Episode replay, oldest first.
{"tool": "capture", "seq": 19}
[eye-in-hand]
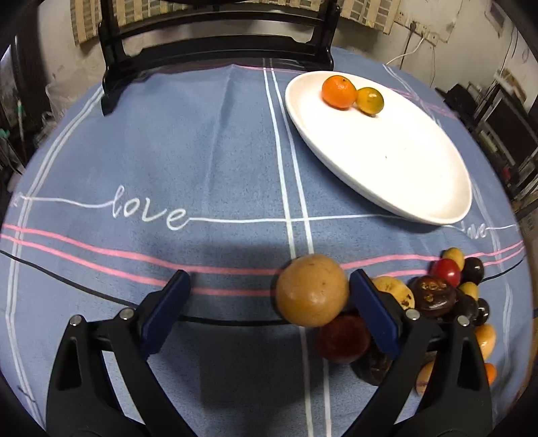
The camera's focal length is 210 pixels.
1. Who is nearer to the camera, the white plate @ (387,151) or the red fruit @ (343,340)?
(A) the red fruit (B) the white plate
(A)
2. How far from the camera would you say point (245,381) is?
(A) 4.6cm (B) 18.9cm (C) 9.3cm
(C)
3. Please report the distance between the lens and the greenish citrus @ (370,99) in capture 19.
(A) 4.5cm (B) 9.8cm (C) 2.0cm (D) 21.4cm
(D)
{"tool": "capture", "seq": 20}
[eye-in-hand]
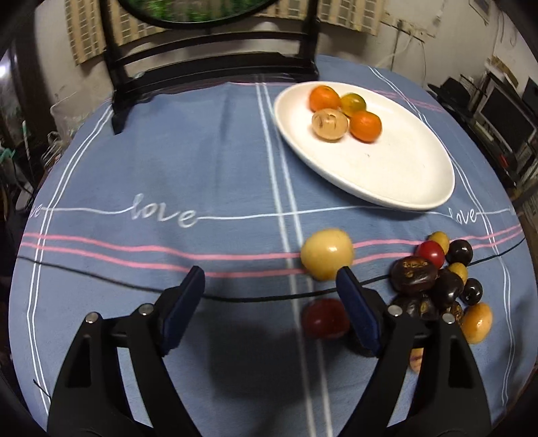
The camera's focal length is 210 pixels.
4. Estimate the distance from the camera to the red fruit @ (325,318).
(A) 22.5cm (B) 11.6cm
(B)
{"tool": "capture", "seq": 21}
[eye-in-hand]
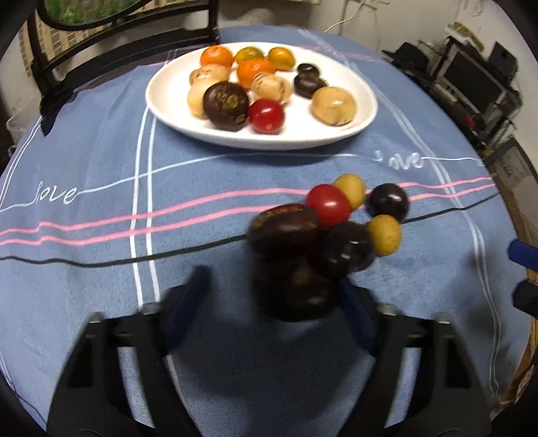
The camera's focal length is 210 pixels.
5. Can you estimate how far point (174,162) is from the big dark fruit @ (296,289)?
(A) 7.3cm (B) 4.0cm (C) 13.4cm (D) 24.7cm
(C)
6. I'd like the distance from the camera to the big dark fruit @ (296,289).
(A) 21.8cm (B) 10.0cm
(B)
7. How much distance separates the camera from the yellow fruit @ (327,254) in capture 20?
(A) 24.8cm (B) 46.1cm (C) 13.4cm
(C)
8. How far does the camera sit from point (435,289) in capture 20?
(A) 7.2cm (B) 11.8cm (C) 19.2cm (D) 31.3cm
(B)
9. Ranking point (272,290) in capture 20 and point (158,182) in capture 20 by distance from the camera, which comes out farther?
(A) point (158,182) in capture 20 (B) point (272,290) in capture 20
(A)
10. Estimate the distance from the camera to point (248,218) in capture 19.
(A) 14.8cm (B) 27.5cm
(A)
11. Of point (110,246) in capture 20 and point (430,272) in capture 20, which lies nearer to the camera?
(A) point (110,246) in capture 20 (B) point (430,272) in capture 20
(B)
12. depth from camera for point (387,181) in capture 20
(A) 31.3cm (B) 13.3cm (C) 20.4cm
(C)
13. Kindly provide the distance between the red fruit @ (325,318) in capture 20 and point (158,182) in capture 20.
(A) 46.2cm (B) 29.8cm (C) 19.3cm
(C)
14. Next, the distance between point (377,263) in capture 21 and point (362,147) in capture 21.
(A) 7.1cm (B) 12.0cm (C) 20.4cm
(B)
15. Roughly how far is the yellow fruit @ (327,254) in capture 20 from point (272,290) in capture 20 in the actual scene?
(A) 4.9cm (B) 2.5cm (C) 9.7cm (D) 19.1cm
(A)
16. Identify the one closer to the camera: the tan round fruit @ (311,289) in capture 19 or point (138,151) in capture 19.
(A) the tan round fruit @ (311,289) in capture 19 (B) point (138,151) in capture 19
(A)
